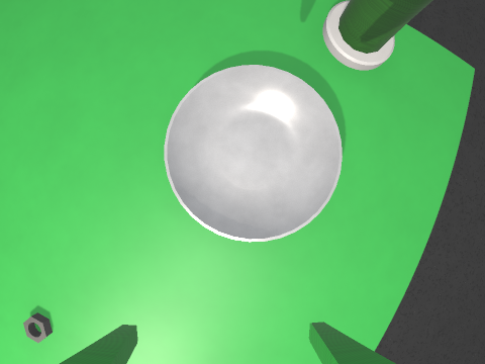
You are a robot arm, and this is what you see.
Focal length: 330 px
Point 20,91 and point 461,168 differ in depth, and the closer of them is point 20,91.
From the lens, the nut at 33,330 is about 34.0 centimetres away.
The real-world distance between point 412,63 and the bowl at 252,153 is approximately 24.2 centimetres.
